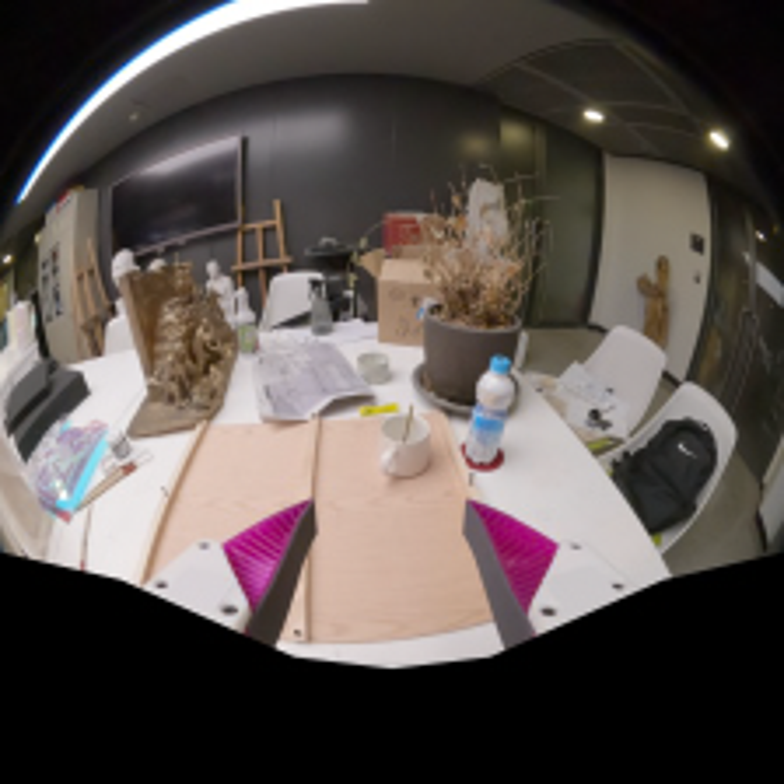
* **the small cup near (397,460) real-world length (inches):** 4
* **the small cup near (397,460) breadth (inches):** 3
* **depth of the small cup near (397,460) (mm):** 500
